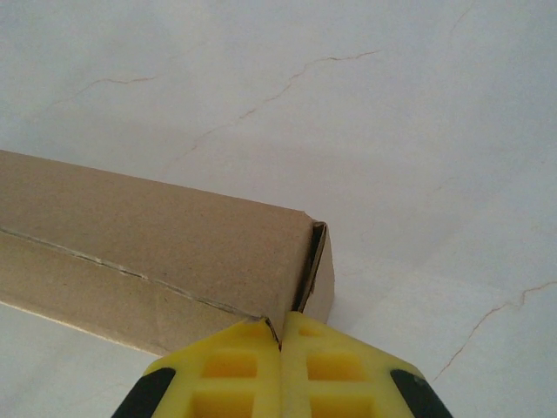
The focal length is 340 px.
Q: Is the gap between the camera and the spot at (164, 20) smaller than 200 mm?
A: Nope
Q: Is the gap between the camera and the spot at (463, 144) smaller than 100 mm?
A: Nope
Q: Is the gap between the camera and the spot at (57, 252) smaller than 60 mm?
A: Nope
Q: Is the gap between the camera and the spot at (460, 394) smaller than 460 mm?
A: Yep
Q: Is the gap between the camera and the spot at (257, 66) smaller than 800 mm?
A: Yep
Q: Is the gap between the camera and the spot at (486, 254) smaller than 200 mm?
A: Nope
